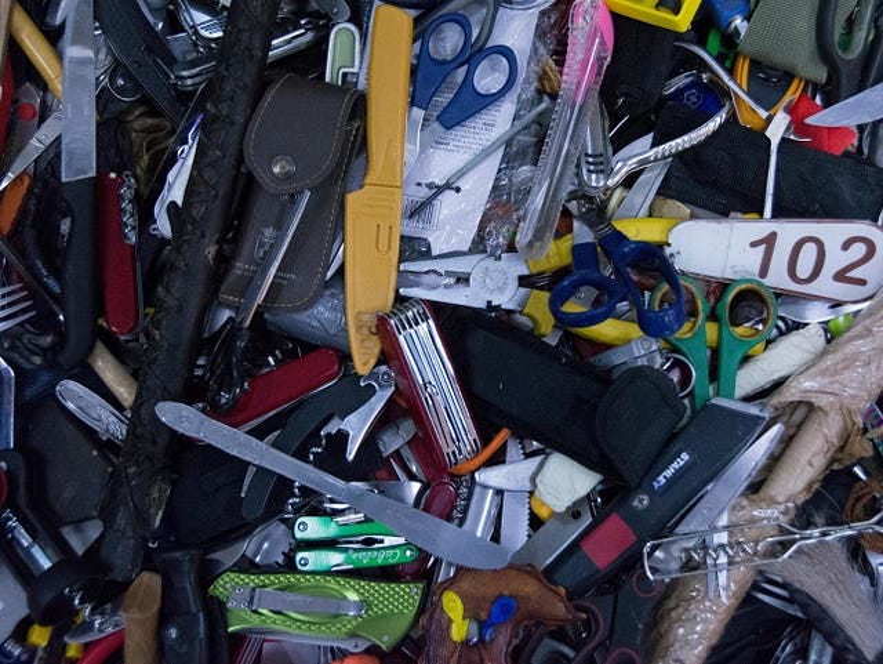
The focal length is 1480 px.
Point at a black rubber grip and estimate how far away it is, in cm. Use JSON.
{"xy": [79, 275], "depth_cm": 77.9}
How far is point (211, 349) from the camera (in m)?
0.792
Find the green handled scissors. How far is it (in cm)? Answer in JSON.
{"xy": [730, 333], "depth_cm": 78.0}
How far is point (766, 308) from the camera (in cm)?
78.4
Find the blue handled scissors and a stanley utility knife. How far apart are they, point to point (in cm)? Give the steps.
Blue handled scissors: pixel (444, 65), depth ≈ 78.1 cm
Stanley utility knife: pixel (658, 494), depth ≈ 76.2 cm
Difference across the image ≈ 25.0 cm
Depth difference = 78.1 - 76.2 = 1.9 cm
Distance = sqrt(difference across the image^2 + depth difference^2) = sqrt(25.0^2 + 1.9^2) = 25.1 cm
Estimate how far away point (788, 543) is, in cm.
78.2
